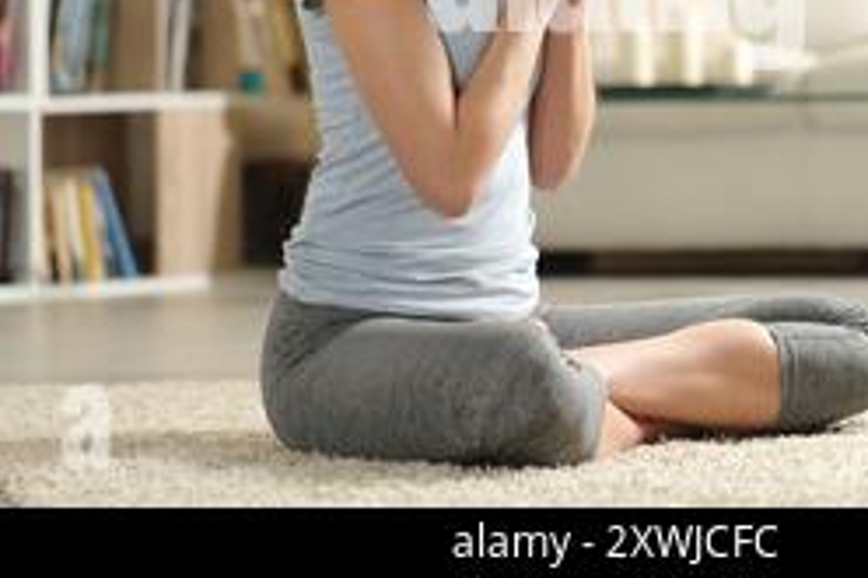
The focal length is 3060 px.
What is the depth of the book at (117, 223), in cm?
579.3
